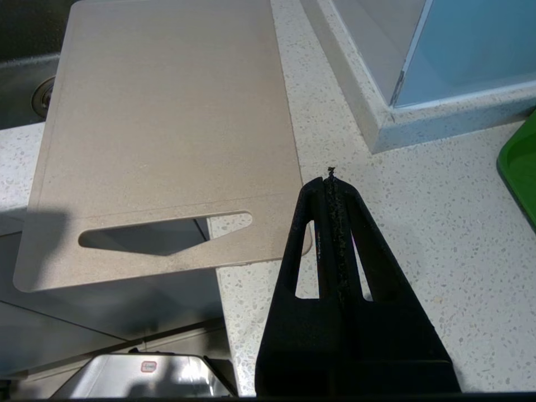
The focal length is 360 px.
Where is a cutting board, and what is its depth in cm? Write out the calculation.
Location: (167, 148)
Edge pixels: (41, 145), (295, 145)
Apparent size = 295 - 41 = 254 px
True size ≈ 25.2 cm
Distance from the camera = focal length · true size / apparent size = 360 · 25.2 / 254 = 35.7 cm
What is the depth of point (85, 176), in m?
0.339
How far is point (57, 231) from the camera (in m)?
0.316
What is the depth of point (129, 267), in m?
0.303
